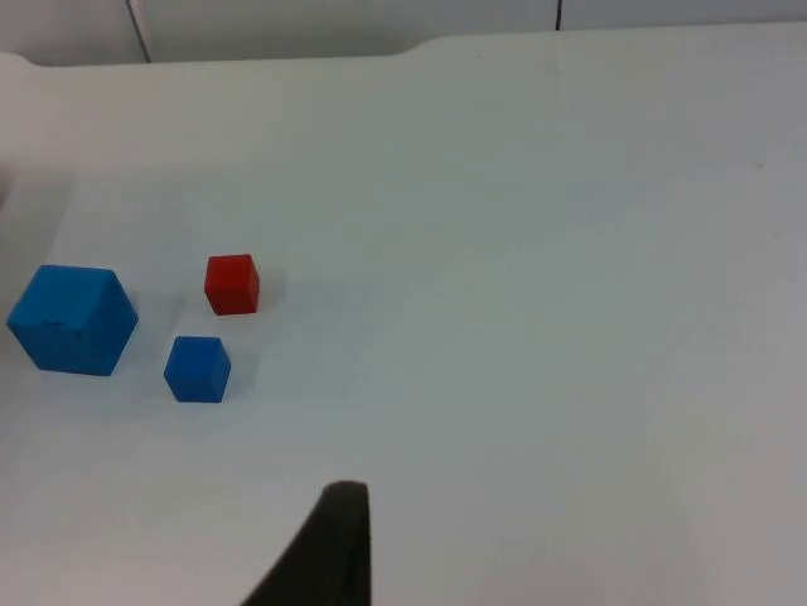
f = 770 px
Is the red block seen at (231, 280) too broad to fit between fingers with a 18 mm opening? Reply YES or NO.
Answer:
YES
Is the small blue block seen at (197, 369) skinnier than 100 mm? Reply YES or NO.
Answer:
YES
which direction does the small blue block seen at (197, 369) have to move sideways to be centered in the pic?
Answer:
Right
